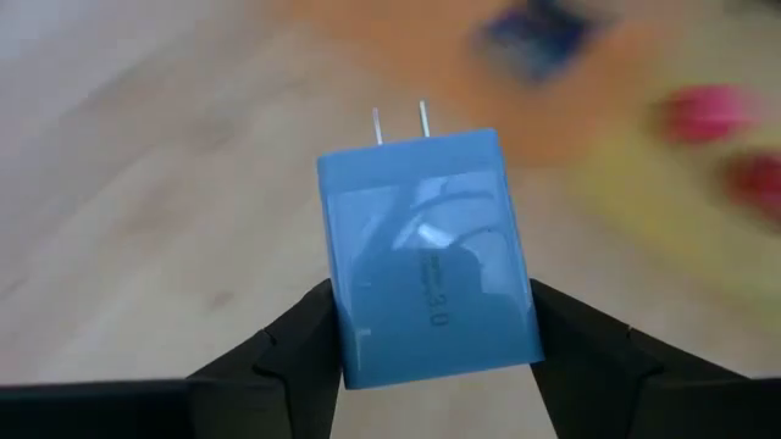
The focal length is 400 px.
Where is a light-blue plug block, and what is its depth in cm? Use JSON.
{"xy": [426, 264], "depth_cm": 9.0}
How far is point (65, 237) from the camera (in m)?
0.200
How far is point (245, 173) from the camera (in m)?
0.226
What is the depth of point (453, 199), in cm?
9.3
